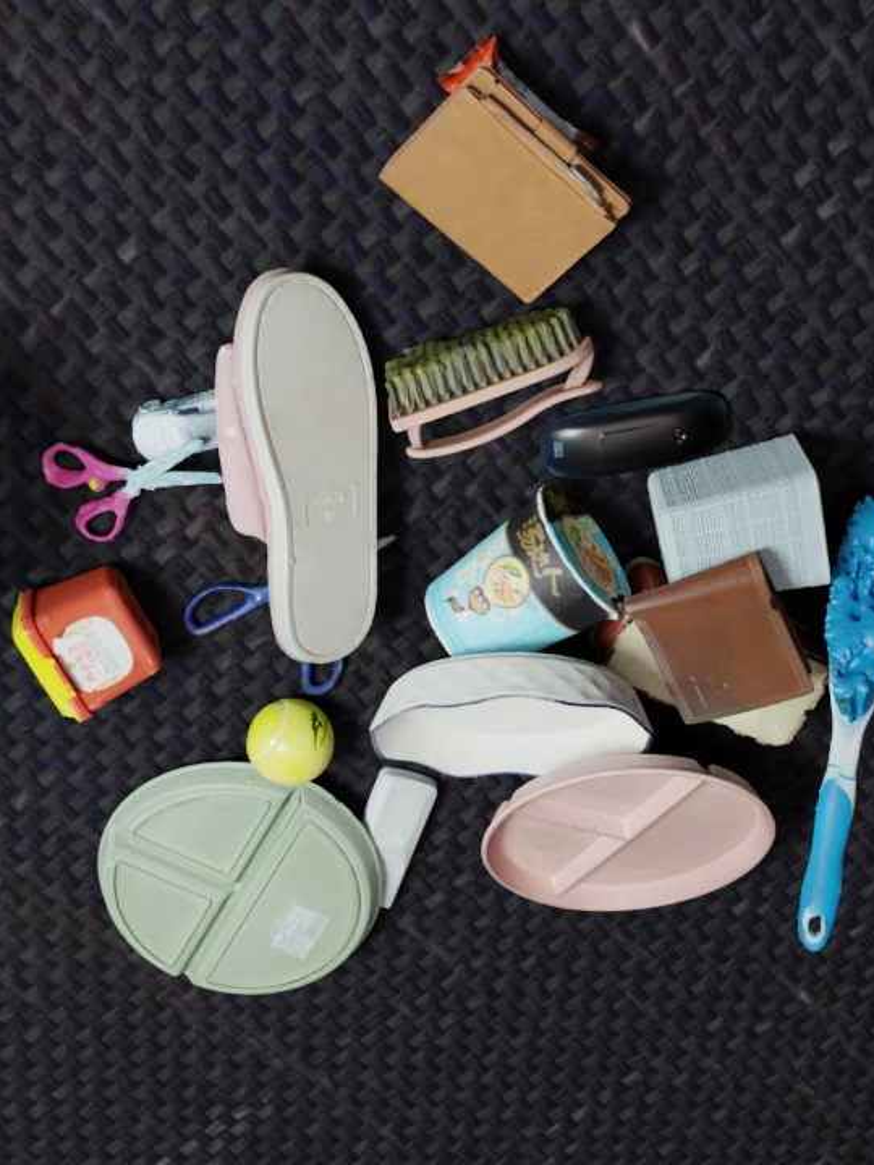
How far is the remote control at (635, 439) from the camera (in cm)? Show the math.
Edge pixels: (540, 453), (731, 420)
Actual size across the view ≈ 13.8 cm
Apparent size = √((731 − 540)² + (453 − 420)²) = 194 px
Focal length ≈ 1490 px
Depth = focal length × actual size / apparent size = 1490 × 13.8 / 194 = 106.0 cm
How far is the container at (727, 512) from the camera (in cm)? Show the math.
Edge pixels: (651, 512), (823, 512)
Actual size across the view ≈ 12.3 cm
Apparent size = 823 − 651 = 172 px
Depth = focal length × actual size / apparent size = 1490 × 12.3 / 172 = 106.6 cm
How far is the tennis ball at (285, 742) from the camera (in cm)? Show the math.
Edge pixels: (245, 743), (334, 743)
Actual size across the view ≈ 6.8 cm
Apparent size = 334 − 245 = 89 px
Depth = focal length × actual size / apparent size = 1490 × 6.8 / 89 = 113.8 cm
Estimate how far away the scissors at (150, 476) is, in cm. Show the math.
Edge pixels: (48, 482), (223, 478)
Actual size across the view ≈ 12.1 cm
Apparent size = √((223 − 48)² + (482 − 478)²) = 175 px
Depth = focal length × actual size / apparent size = 1490 × 12.1 / 175 = 103.0 cm
